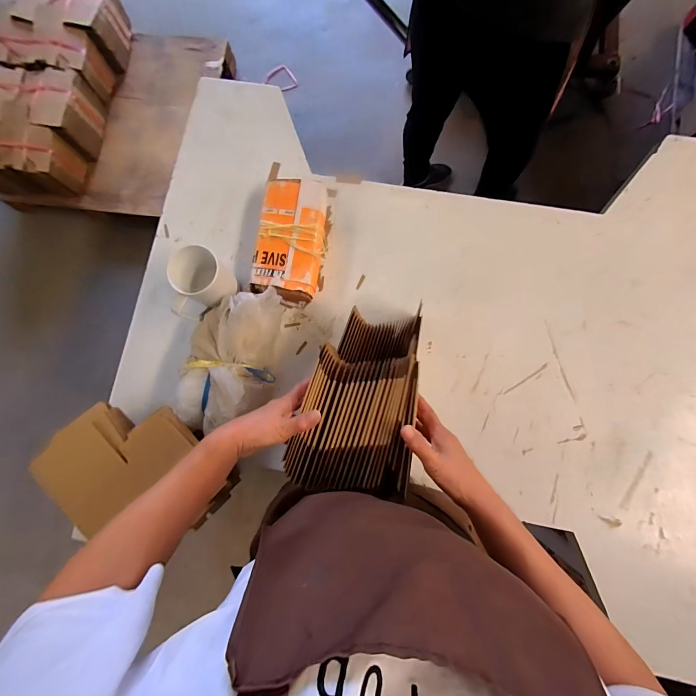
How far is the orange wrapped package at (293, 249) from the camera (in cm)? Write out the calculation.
Edges: (304, 179), (284, 299)
Real size ≈ 24.3 cm
Apparent size = √((304 - 284)² + (299 - 179)²) = 122 px
Focal length ≈ 320 px
Distance from the camera = focal length · real size / apparent size = 320 · 24.3 / 122 = 63.7 cm
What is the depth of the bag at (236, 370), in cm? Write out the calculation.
Edges: (250, 292), (207, 434)
Real size ≈ 26.7 cm
Apparent size = √((250 - 207)² + (434 - 292)²) = 148 px
Distance from the camera = focal length · real size / apparent size = 320 · 26.7 / 148 = 57.7 cm
